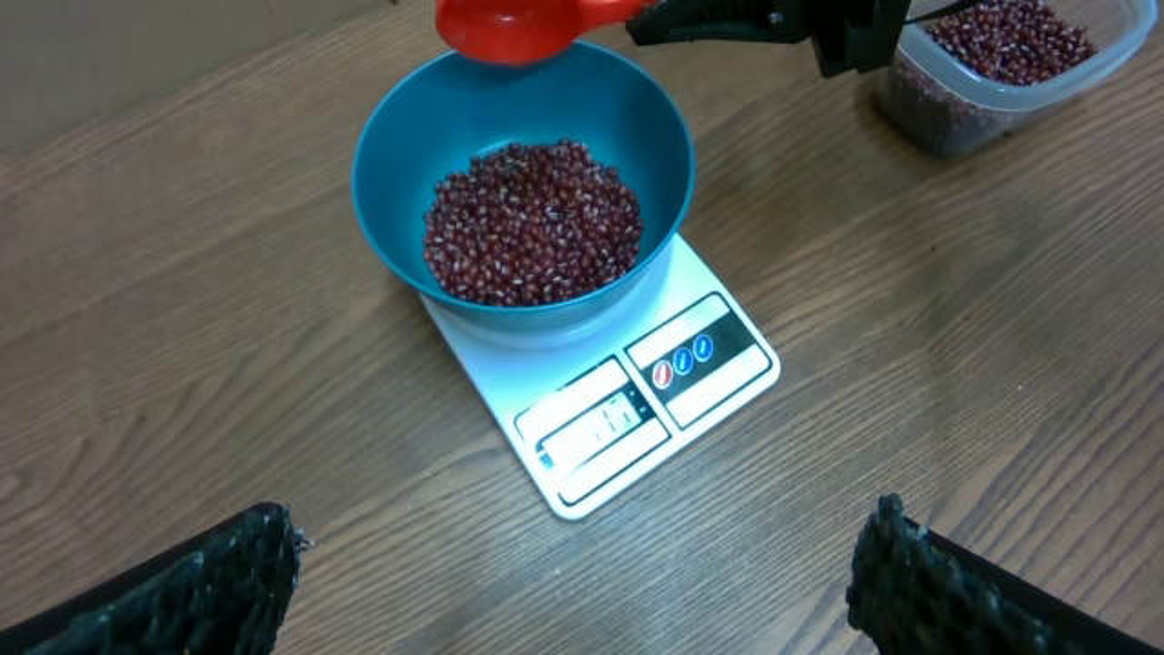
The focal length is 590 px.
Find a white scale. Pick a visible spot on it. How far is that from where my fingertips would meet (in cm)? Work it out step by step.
Where the fingertips would meet: at (577, 538), depth ≈ 9.5 cm
White scale: at (608, 392), depth ≈ 32.7 cm
Ahead = object depth − fingertip depth = 32.7 − 9.5 = 23.2 cm
Right of the fingertips ≈ 1.4 cm
Down from the fingertips ≈ 0.1 cm
Straight-line distance = √(ahead² + right² + down²) = √(23.2² + 1.4² + 0.1²) = 23.2 cm
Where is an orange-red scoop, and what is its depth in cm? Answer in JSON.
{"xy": [515, 33], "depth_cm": 26.1}
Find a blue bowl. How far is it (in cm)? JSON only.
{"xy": [466, 106], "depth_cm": 34.1}
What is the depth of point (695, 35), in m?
0.27
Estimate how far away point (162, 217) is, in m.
0.41
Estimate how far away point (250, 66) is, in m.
0.46
